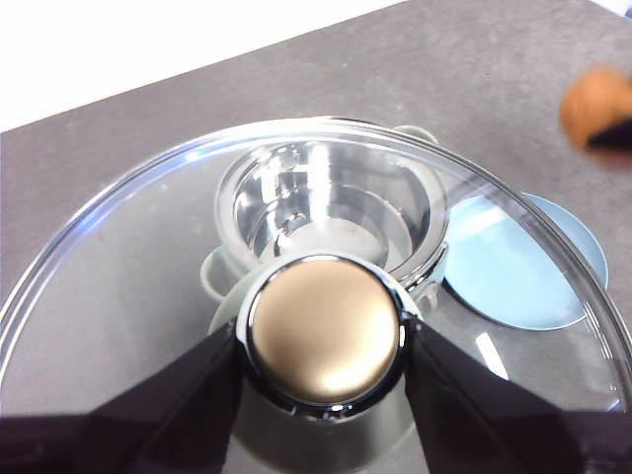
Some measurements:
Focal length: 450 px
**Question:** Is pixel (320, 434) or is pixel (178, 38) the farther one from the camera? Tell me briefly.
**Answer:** Of pixel (320, 434) and pixel (178, 38), the one sitting further away is pixel (178, 38).

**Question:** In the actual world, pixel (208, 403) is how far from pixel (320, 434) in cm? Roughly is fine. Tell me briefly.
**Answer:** The estimated distance from pixel (320, 434) to pixel (208, 403) is 3cm.

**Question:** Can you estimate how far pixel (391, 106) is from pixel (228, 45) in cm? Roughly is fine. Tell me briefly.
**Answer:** The direct distance between pixel (228, 45) and pixel (391, 106) works out to 33cm.

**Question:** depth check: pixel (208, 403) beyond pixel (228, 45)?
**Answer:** No.

